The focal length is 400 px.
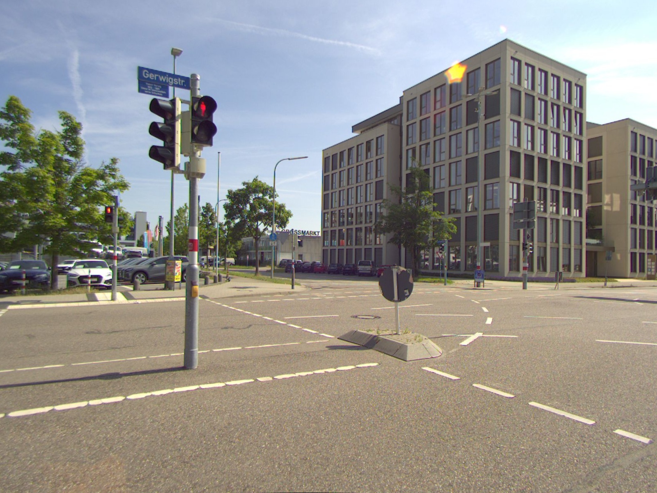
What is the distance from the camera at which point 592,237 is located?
63.8 m

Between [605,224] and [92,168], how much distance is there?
7161 centimetres

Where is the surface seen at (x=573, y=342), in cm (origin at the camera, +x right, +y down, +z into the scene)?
(429, 162, 728)

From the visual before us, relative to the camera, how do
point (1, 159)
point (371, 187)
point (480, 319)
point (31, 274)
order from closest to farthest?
point (480, 319) → point (1, 159) → point (31, 274) → point (371, 187)

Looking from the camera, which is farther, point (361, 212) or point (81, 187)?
point (361, 212)

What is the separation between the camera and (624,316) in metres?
11.0

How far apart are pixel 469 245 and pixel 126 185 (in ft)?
142

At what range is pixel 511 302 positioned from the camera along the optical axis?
566 inches

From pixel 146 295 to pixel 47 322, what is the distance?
6.11 metres

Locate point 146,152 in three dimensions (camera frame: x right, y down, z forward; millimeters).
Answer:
(-2100, -1046, 4590)

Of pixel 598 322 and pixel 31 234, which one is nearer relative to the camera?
pixel 598 322

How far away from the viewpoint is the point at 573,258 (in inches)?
2173

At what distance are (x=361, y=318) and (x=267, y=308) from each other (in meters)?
2.99

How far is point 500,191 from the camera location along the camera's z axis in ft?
155

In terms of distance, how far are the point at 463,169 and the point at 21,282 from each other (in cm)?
4841

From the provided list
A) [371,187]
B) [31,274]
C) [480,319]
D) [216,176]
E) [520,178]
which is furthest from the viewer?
[371,187]

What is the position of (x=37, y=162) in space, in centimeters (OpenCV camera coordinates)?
(-1017, -282, 1367)

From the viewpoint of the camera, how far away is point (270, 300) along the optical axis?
13.7 metres

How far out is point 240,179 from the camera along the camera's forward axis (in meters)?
32.8

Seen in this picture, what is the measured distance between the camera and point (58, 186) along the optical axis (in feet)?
50.4

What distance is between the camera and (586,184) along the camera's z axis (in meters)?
67.1

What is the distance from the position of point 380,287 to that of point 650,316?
8.90 meters

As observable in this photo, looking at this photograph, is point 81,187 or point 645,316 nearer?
point 645,316
